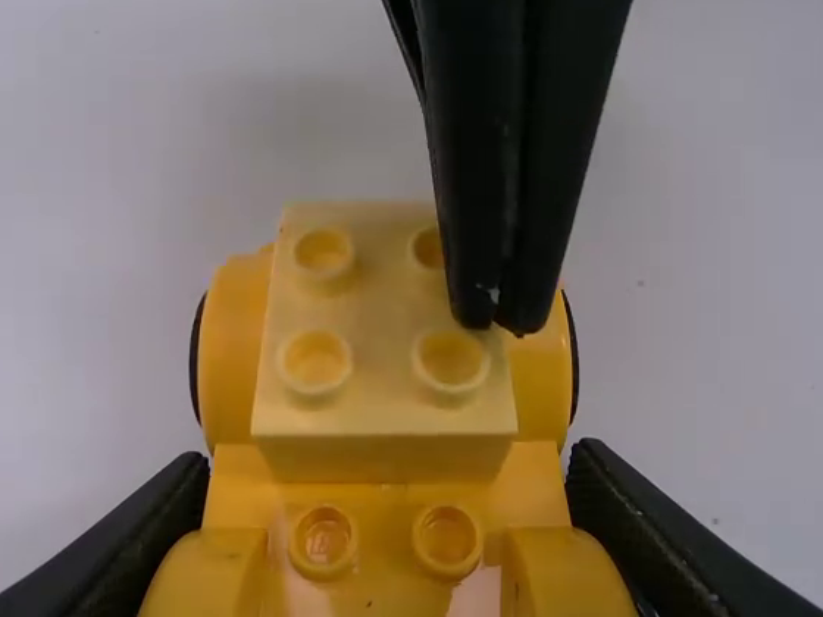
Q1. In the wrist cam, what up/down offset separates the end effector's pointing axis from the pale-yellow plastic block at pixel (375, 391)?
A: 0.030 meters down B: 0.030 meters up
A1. B

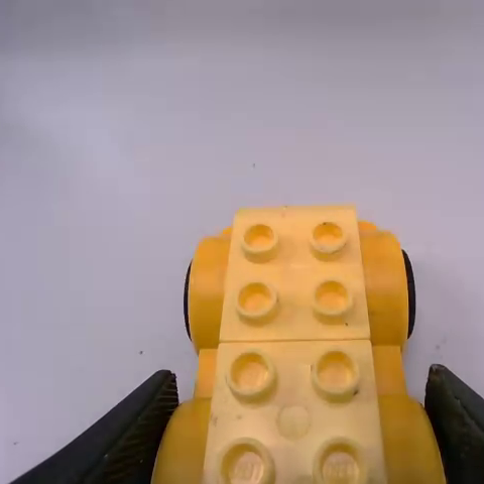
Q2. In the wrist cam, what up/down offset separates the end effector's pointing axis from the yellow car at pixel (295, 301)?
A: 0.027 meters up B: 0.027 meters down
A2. A

